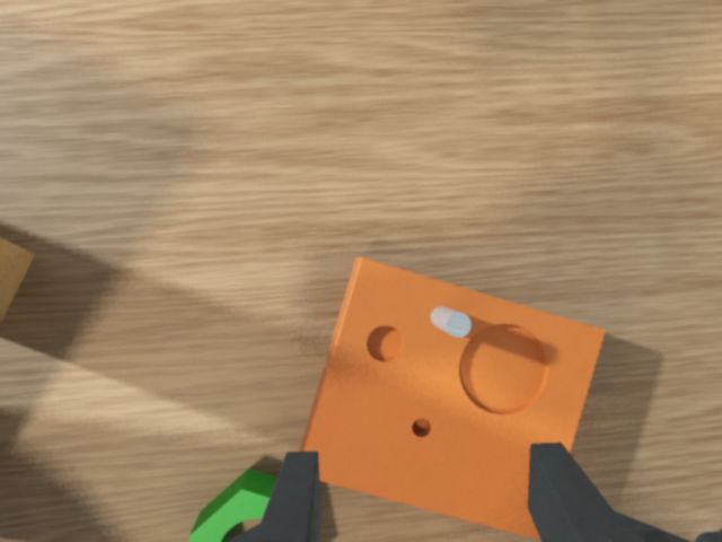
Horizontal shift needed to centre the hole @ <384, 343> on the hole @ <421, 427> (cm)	3.0 cm
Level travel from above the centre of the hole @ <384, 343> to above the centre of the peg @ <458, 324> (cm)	2.0 cm
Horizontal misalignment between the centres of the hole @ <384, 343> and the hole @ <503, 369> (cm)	4.0 cm
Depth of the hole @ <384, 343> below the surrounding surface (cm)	0.4 cm
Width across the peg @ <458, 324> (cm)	0.7 cm
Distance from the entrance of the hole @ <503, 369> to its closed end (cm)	0.3 cm
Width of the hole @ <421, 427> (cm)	0.6 cm
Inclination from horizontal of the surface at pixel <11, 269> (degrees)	90°
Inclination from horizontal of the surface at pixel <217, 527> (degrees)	0°
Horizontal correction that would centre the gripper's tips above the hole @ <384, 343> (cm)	1.5 cm
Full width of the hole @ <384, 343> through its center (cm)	1.2 cm
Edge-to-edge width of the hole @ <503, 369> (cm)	3.0 cm
